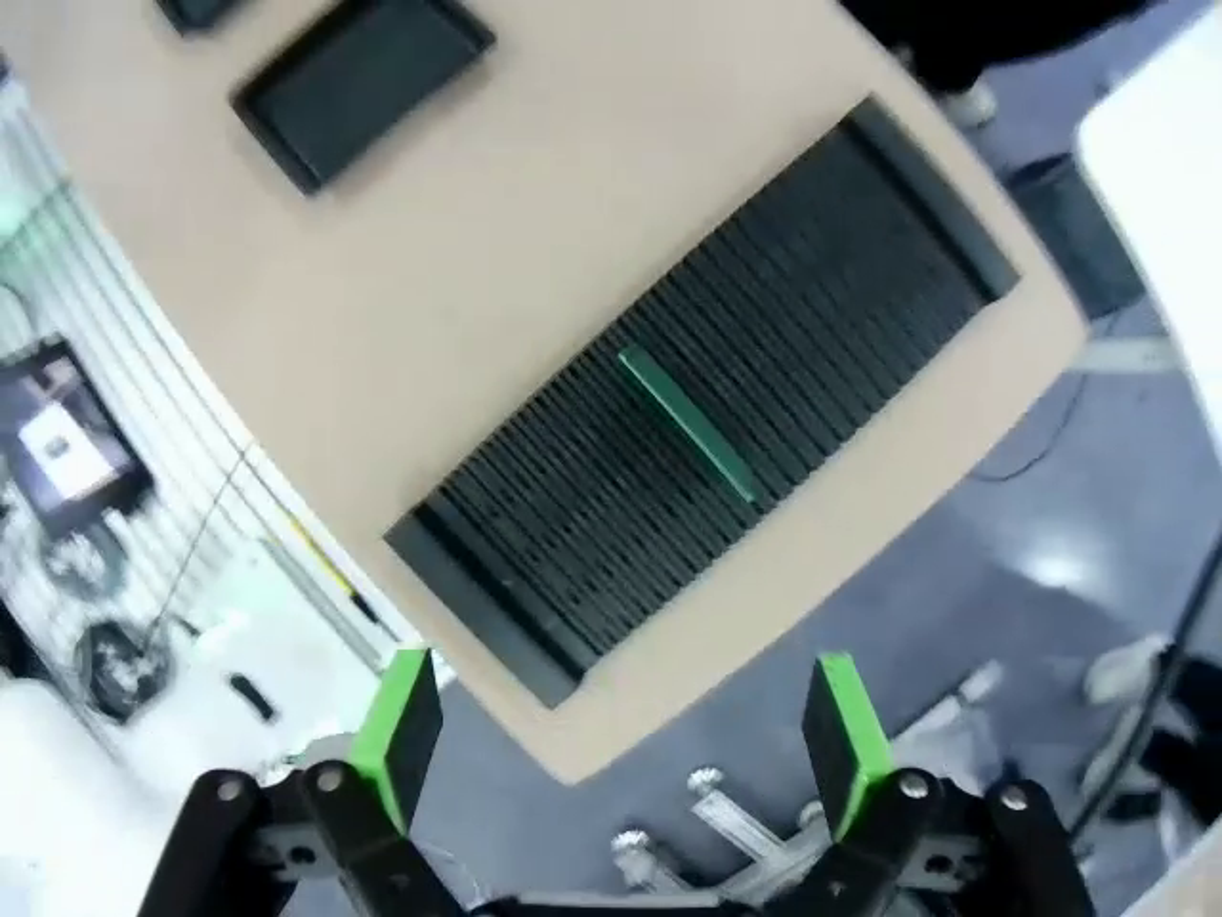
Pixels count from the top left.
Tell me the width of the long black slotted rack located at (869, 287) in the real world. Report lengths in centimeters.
17.5
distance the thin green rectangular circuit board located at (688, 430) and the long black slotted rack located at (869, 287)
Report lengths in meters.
0.175
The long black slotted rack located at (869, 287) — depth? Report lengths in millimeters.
465
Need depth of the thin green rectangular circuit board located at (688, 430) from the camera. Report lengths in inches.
18.1
